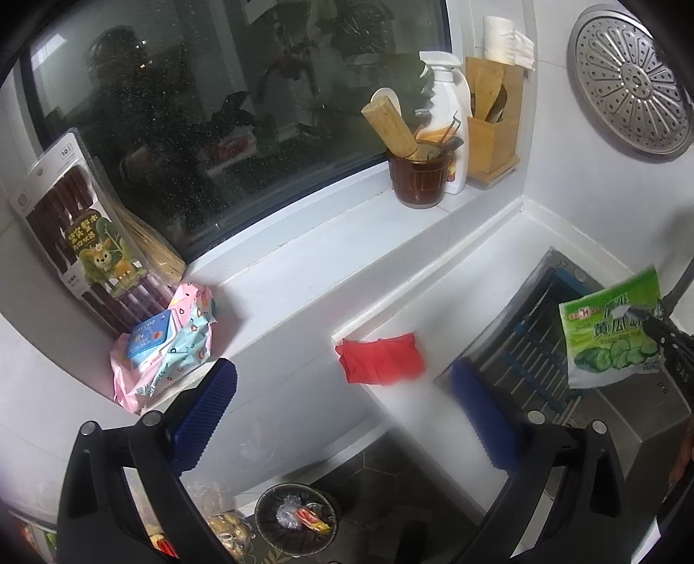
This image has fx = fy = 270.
Prompt: Distance of the surface at (185, 249) from the lens in metres?
Response: approximately 0.348 m

Prompt: Figure out the depth difference between the bin seen at (294, 516) and the closer surface at (260, 240)
(Unit: metres)
Response: approximately 0.283 m

Prompt: Range to the surface at (233, 128) in metres?
Response: approximately 0.294 m

Prompt: Is the surface at (362, 437) less than 0.71 m out from the lens?
Response: no

Prompt: Give me the depth of the surface at (234, 415). (Unit: metres)
Response: approximately 0.375 m

Prompt: What distance separates the surface at (265, 67) from the camera in metres?
Response: approximately 0.256 m

